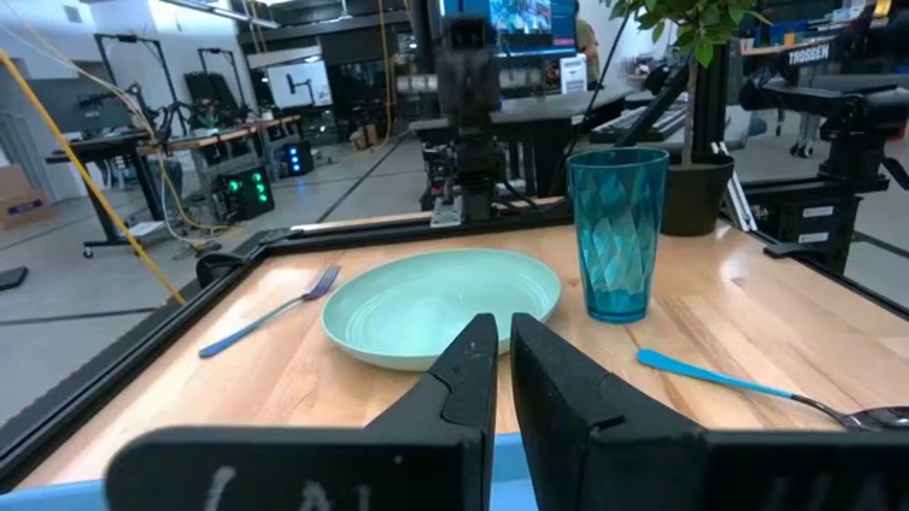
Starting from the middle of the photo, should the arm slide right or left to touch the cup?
right
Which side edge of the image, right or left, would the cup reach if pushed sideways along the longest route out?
left
